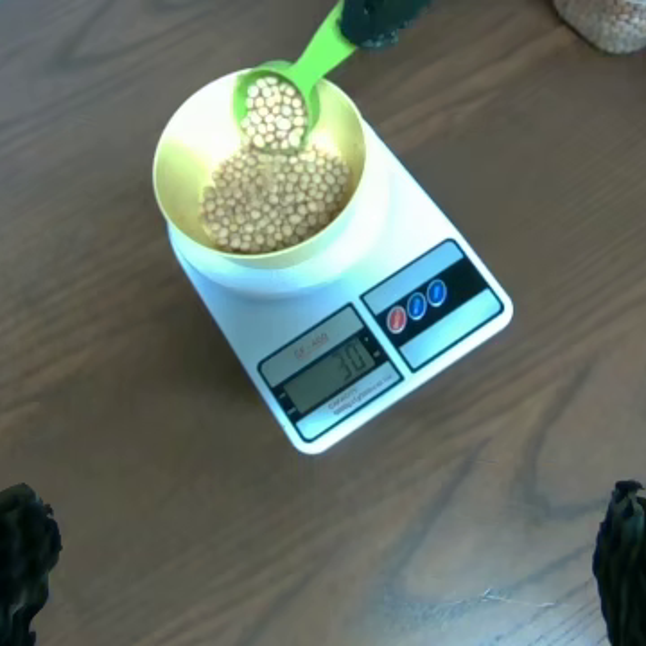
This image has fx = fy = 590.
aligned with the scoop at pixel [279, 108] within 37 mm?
no

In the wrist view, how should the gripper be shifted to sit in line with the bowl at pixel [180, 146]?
left: 87 mm, up: 16 mm

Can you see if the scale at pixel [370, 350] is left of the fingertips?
no

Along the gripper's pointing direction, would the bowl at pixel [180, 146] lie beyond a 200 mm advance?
yes

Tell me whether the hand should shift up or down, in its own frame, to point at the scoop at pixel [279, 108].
up

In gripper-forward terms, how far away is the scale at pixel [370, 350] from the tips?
227 mm

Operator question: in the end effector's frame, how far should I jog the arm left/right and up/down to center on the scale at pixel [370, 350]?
right: 23 mm, down: 91 mm

